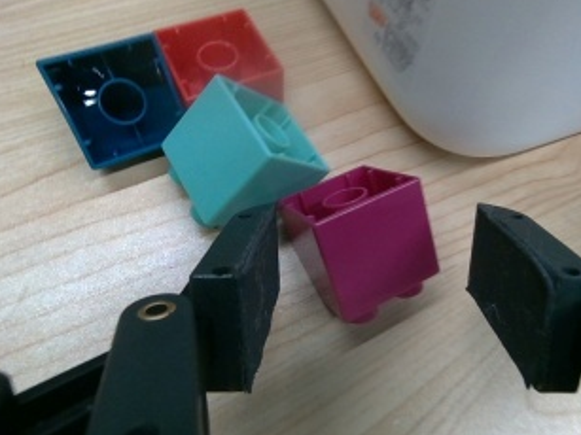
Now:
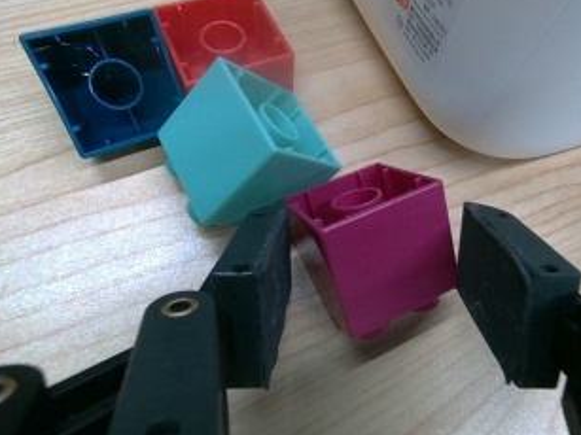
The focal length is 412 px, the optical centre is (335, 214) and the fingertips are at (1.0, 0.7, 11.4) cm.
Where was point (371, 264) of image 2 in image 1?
[360, 254]
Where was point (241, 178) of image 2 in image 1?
[240, 182]
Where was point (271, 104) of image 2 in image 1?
[264, 115]
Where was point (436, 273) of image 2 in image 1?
[419, 261]
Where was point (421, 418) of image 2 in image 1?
[410, 393]
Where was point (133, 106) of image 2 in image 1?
[138, 121]
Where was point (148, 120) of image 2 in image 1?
[151, 133]
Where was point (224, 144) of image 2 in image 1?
[223, 152]
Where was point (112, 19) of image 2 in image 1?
[119, 44]
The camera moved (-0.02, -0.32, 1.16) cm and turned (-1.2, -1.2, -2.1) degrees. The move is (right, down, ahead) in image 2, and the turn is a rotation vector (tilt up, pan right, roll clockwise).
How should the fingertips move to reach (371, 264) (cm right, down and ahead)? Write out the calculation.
Same point in image 1: (360, 254)
Lens distortion: small
Without the rotation = (360, 254) rotated by (1.2, 1.2, 2.1) degrees = (367, 246)
Parallax in y = 246 - 264 = -18 px
Pixels from centre = 246 - 214 = 32 px
Depth = (focal length * move down - pixels from centre * move ahead) / parallax = (412 * (-0.32) - 32 * 1.16) / (-18) = (-131.84 - 37.12) / (-18) = -168.96 / (-18) = 9.4 cm
Right of the camera = (x - centre x) * depth / focal length = (371 - 335) * 9.4 / 412 = 0.8 cm
Down from the camera = (y - centre y) * depth / focal length = (264 - 214) * 9.4 / 412 = 1.1 cm
Offset = (right, down, depth) - fingertips = (0.8, 1.1, 9.4) - (1.0, 0.7, 11.4) = (-0.2, 0.4, -2.0) cm
Between the fingers? yes
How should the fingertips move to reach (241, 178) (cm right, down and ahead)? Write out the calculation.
Same point in image 1: (240, 182)
Lens distortion: small
Without the rotation = (240, 182) rotated by (1.2, 1.2, 2.1) degrees = (250, 170)
Parallax in x = 250 - 241 = 9 px, too small to triangulate
Depth by eye ~ 9.7 cm
Right of the camera = (x - centre x) * depth / focal length = (241 - 335) * 9.7 / 412 = -2.2 cm
Down from the camera = (y - centre y) * depth / focal length = (178 - 214) * 9.7 / 412 = -0.8 cm
Offset = (right, down, depth) - fingertips = (-2.2, -0.8, 9.7) - (1.0, 0.7, 11.4) = (-3.2, -1.5, -1.7) cm
Between the fingers? no
